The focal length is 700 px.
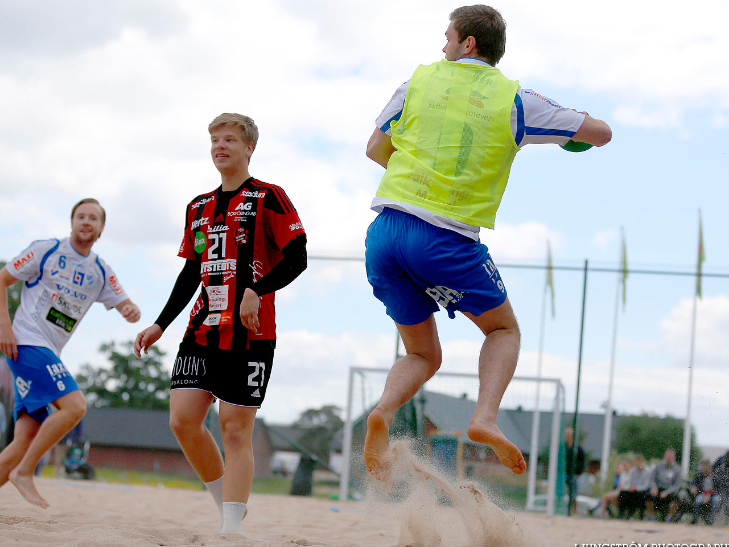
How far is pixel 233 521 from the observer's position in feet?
9.80

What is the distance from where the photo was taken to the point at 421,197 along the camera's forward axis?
97.6 inches

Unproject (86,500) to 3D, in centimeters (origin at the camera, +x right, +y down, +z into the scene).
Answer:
(-251, 205, 628)

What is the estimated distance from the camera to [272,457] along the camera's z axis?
9599 millimetres

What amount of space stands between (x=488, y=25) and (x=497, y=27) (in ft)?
0.13

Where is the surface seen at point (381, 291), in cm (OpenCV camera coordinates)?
(6, 7, 268)

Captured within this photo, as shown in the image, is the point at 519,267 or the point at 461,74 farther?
the point at 519,267

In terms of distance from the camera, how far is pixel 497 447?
235cm

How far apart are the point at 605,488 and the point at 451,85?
22.1 feet

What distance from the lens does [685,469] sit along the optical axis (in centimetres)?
759

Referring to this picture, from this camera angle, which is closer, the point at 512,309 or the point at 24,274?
the point at 512,309

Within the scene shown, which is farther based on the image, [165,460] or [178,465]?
[165,460]

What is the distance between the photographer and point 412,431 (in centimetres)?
853

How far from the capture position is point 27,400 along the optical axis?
3.99 m

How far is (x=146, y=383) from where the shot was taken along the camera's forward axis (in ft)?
193

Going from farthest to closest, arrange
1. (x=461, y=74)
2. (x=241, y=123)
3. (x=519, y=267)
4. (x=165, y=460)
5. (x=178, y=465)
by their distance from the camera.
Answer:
1. (x=165, y=460)
2. (x=178, y=465)
3. (x=519, y=267)
4. (x=241, y=123)
5. (x=461, y=74)

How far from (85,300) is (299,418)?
209 inches

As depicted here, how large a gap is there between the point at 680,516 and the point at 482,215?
6274 mm

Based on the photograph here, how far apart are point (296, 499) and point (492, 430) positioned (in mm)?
6808

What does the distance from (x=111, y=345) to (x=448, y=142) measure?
61.0 metres

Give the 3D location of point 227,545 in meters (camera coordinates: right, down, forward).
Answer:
(-0.49, 0.97, 2.49)

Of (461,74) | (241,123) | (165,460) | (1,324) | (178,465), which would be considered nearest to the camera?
(461,74)

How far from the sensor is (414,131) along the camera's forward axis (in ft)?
8.39
